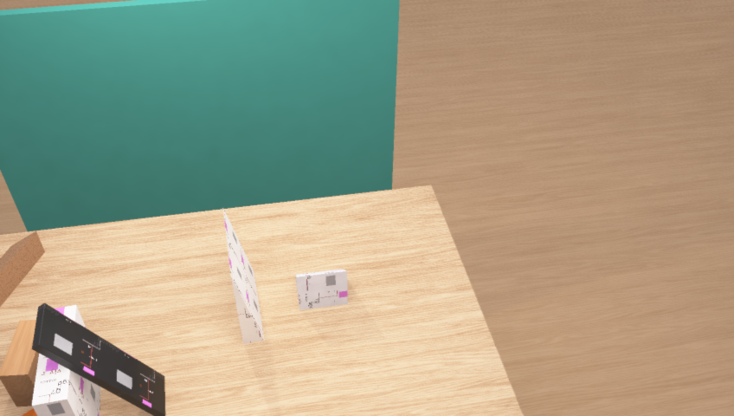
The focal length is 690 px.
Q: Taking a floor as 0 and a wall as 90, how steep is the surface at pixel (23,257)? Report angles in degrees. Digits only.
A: 90
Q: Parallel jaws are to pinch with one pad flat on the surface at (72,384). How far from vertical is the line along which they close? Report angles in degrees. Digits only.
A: 88
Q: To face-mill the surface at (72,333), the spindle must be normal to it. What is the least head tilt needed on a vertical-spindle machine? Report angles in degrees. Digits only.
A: 60
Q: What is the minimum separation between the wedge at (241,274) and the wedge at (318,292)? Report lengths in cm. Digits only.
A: 5.2
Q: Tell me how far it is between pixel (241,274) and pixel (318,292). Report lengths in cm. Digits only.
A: 10.4
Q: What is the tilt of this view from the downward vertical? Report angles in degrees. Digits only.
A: 48
